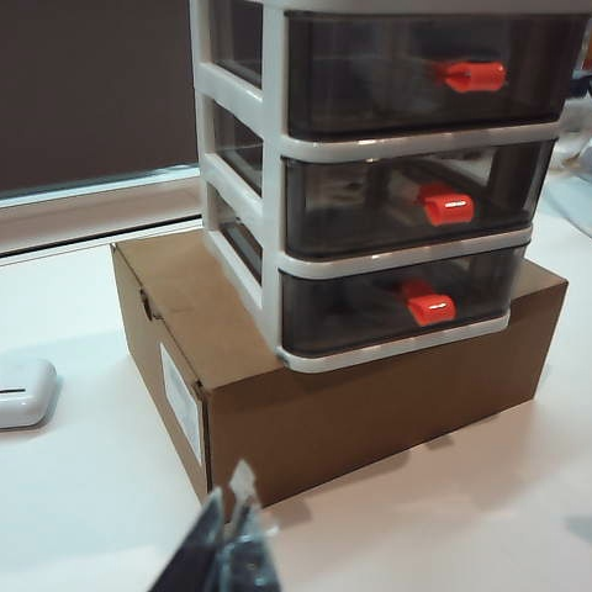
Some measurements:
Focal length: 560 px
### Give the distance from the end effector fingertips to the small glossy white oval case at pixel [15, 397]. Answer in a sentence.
The small glossy white oval case at pixel [15, 397] is located 29 cm from the end effector's fingertips.

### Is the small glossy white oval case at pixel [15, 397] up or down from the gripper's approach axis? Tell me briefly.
Move the gripper down.

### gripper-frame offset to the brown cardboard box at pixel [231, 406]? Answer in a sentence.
It's 2 cm to the left, 9 cm down and 13 cm forward.

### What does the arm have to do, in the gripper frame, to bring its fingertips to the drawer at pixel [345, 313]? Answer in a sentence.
It's 4 cm to the right, 5 cm down and 16 cm forward.

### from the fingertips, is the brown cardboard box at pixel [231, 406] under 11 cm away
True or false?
False

